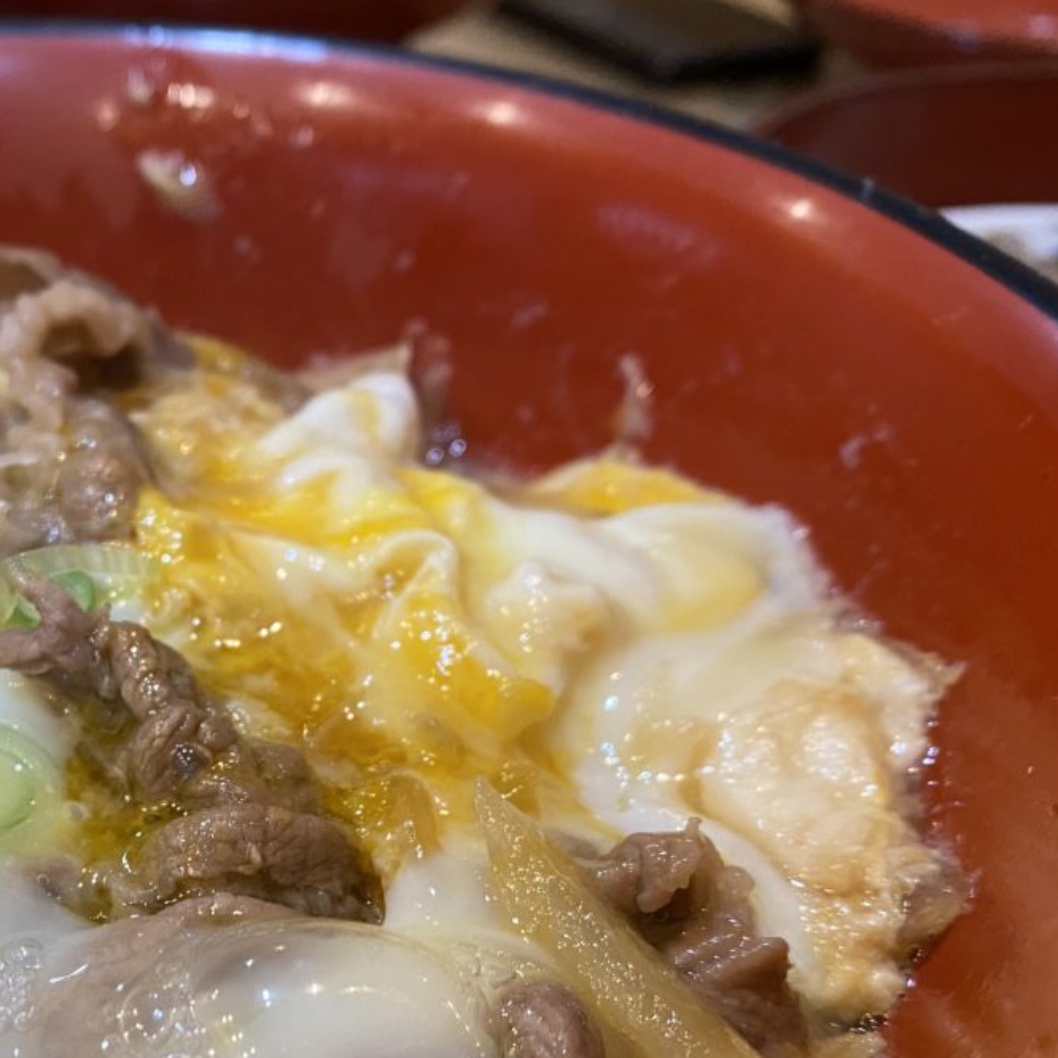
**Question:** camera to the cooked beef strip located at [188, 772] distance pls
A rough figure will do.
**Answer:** 155 millimetres

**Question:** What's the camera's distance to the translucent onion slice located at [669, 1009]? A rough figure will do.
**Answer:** 144 millimetres

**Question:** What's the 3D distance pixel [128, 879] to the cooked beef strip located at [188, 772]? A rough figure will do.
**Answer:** 9 millimetres

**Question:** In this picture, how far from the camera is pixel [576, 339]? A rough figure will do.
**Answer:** 209 millimetres

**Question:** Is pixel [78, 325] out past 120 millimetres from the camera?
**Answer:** yes

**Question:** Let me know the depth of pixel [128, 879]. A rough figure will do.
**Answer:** 152 millimetres

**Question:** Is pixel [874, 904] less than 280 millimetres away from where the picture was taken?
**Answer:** yes

